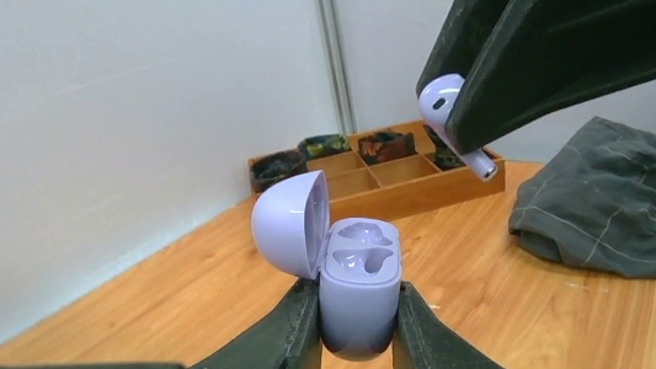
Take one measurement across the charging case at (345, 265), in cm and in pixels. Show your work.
Actual size ≈ 4.7 cm
Edge pixels: (285, 179), (392, 331)
Size in pixels = √((392 - 285)² + (331 - 179)²) = 186 px
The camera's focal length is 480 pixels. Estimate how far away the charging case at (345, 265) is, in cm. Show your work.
Depth = focal length · actual size / size in pixels = 480 · 4.7 / 186 = 12.1 cm
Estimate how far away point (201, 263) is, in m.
0.635
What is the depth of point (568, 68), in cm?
13.0
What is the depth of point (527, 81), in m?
0.128
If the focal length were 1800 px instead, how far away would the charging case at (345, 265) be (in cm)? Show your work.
Depth = focal length · actual size / size in pixels = 1800 · 4.7 / 186 = 45.5 cm
